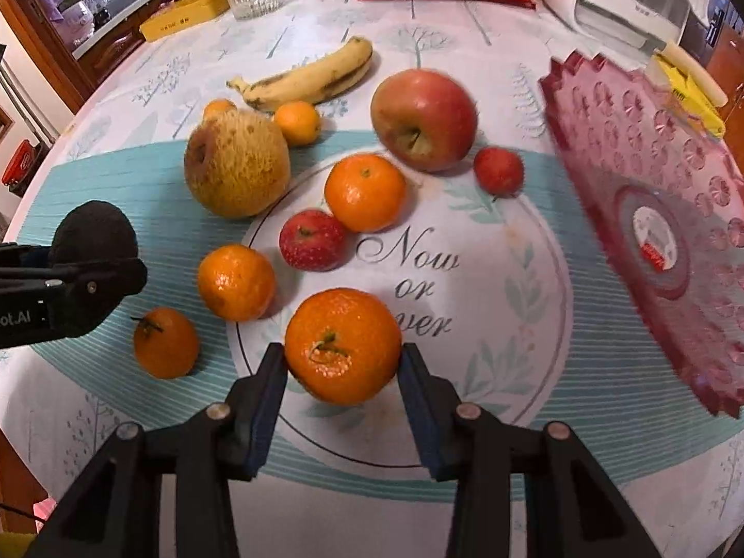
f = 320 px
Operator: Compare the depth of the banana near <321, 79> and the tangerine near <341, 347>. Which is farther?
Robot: The banana is deeper.
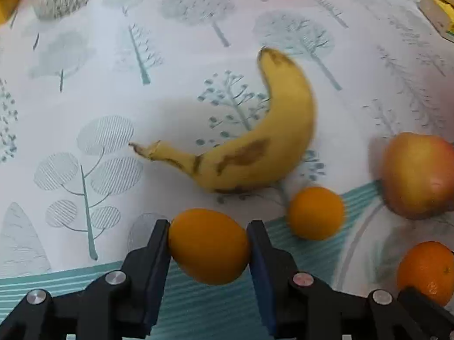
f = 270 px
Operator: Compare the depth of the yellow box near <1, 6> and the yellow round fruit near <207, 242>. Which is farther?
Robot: The yellow box is deeper.
